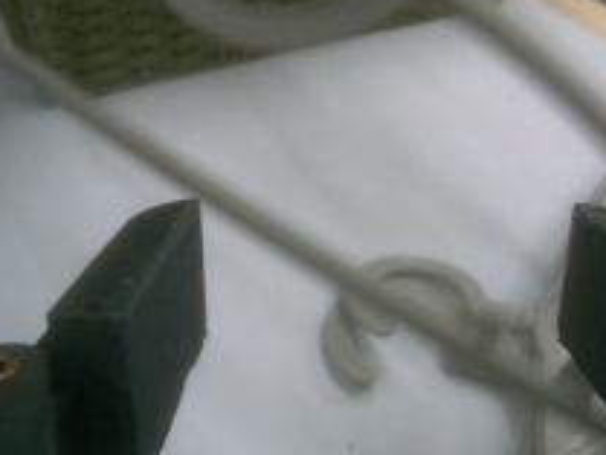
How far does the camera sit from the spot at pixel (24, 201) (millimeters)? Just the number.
327
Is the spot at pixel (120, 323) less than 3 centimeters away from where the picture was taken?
No
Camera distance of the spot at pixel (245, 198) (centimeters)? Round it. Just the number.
33
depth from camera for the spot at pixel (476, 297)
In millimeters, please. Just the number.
292
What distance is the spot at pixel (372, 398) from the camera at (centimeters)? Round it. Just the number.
26
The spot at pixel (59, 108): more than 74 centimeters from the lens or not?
No
